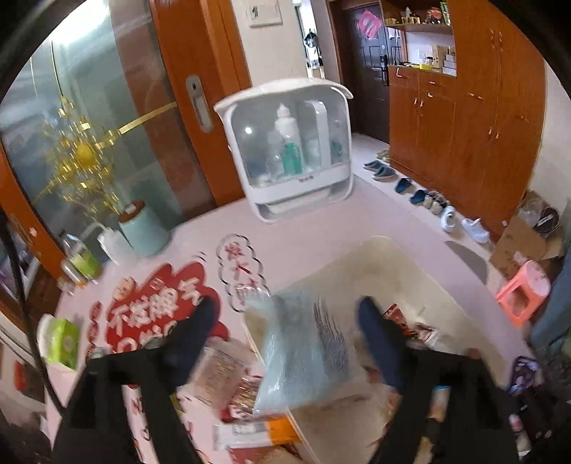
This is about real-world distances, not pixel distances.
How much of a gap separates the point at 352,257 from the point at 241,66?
49.6 centimetres

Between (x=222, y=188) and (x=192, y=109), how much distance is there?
249 millimetres

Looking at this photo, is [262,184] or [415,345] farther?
[262,184]

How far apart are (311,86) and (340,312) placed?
0.426m

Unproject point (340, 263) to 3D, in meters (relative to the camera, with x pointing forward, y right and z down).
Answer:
(0.310, 0.082, 0.031)

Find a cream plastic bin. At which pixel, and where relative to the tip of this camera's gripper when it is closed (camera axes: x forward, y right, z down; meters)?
[392,250], offset (0.180, 0.168, -0.021)

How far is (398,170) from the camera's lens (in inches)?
74.76

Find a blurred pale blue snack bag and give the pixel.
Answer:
(299, 350)

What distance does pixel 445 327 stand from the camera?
0.777 feet

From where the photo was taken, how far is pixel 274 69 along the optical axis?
0.428m

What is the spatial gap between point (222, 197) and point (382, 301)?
513 mm

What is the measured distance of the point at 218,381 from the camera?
24.7 centimetres

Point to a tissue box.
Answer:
(62,341)

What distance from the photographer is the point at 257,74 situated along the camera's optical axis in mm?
425

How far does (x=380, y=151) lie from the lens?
2.282 metres

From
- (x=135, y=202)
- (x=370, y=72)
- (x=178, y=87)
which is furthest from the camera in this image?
(x=370, y=72)

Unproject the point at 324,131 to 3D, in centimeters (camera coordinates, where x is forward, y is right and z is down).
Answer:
(39.6, 8.2, -22.2)

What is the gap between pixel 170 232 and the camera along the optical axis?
1.932ft

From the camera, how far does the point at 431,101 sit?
114.4 centimetres

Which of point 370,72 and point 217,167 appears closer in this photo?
point 217,167
